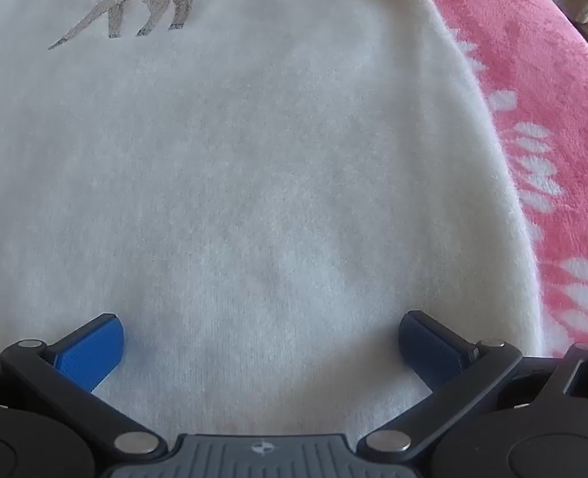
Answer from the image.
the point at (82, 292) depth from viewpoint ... 5.9 inches
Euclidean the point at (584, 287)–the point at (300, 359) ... 4.9 inches
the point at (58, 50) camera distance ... 8.9 inches
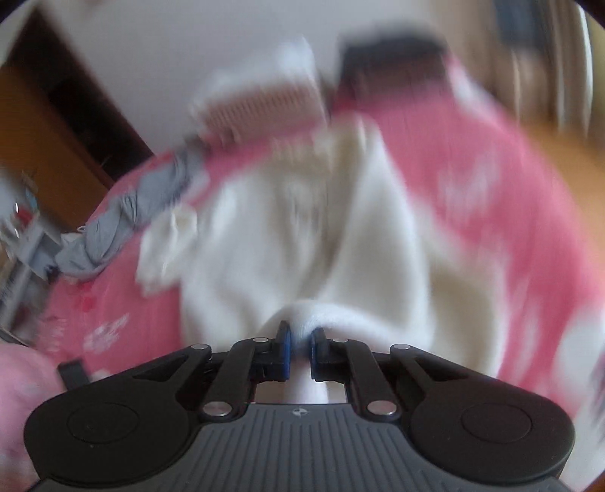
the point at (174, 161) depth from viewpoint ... 27.9 inches
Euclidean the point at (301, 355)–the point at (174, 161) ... 29.9 inches
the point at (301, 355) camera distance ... 4.5 inches
